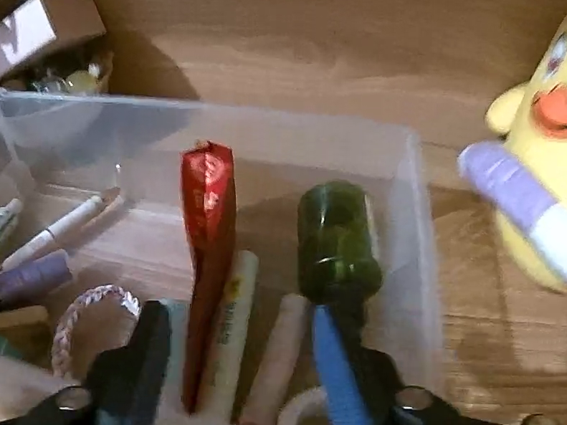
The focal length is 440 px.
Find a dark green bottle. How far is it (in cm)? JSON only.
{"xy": [340, 269], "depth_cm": 19.8}
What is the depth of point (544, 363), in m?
0.188
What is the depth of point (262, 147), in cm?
23.4
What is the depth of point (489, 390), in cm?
18.2
